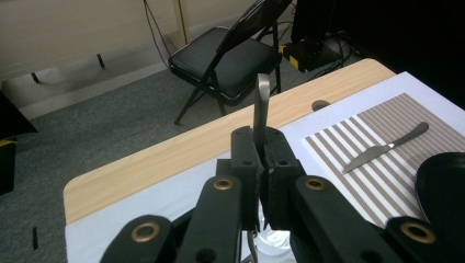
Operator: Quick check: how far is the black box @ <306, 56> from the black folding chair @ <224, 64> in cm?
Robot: 90.9 centimeters
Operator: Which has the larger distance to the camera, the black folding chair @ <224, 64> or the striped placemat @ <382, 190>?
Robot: The black folding chair
